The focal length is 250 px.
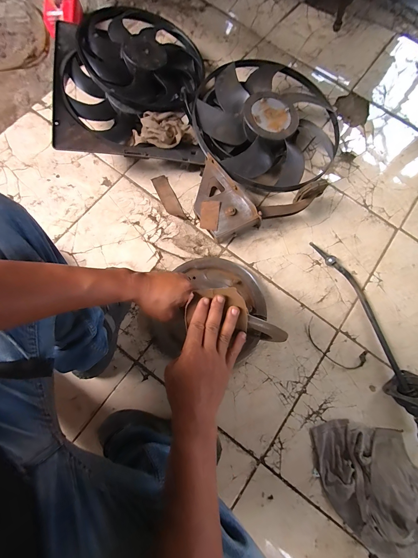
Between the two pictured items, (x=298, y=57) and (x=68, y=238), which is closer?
(x=68, y=238)

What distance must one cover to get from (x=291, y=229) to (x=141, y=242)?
460 millimetres

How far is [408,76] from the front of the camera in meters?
0.877

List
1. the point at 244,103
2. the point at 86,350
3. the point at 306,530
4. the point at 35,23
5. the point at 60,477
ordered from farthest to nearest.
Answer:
the point at 35,23 > the point at 244,103 > the point at 306,530 > the point at 86,350 > the point at 60,477

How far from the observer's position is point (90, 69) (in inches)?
28.05

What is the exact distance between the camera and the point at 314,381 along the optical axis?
2.202 ft

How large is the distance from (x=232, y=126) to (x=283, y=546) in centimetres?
107.7

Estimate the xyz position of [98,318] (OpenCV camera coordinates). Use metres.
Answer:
(-0.243, 0.087, 0.545)

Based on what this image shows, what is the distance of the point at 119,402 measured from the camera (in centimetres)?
62.4

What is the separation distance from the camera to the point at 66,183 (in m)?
0.750

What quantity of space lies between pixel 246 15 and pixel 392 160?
766 mm

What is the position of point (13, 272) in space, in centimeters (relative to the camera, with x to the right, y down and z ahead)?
(-21.9, -0.7, 27.8)

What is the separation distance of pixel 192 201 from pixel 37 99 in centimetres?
60.0

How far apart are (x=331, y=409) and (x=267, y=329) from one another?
430 millimetres

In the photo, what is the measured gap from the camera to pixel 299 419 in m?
0.647

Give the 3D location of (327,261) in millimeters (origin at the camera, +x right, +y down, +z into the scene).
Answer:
(351, -53, 736)

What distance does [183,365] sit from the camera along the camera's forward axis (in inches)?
12.80

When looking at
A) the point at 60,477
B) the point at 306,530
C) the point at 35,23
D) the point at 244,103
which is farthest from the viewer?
the point at 35,23

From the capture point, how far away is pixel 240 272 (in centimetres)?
69.2

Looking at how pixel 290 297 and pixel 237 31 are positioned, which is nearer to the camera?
pixel 290 297

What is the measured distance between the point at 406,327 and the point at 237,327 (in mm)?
619

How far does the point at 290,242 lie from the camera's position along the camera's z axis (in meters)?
0.761

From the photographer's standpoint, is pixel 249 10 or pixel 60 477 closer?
pixel 60 477
